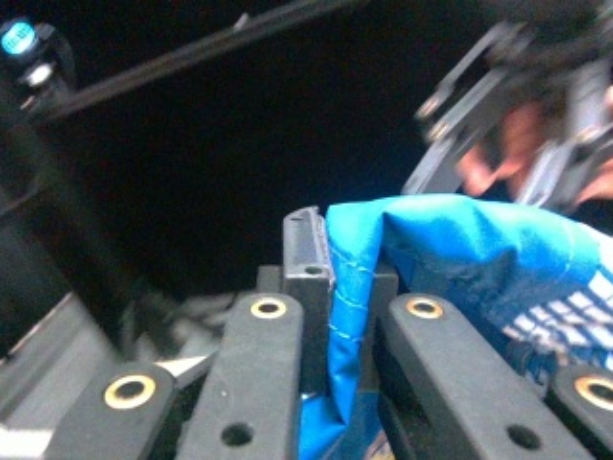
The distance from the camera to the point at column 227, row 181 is one hundred thirty-six centimetres.
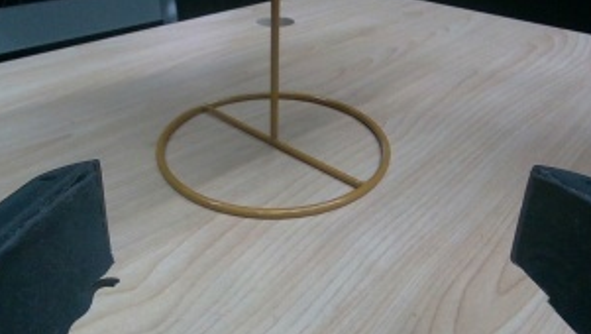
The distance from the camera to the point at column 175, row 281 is twenty centimetres.
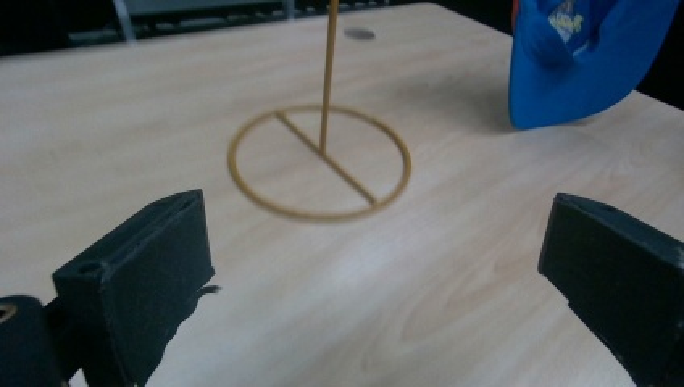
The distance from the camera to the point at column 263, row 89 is thirty-nine centimetres.
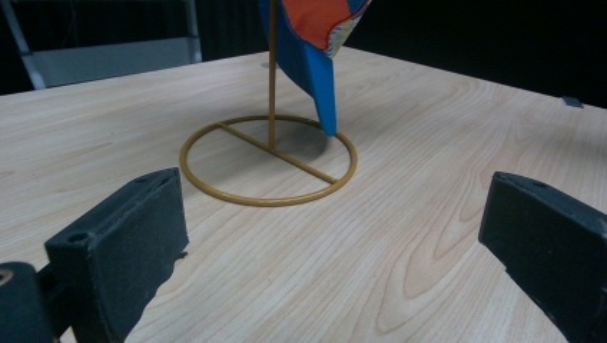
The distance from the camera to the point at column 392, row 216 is twenty-three centimetres.
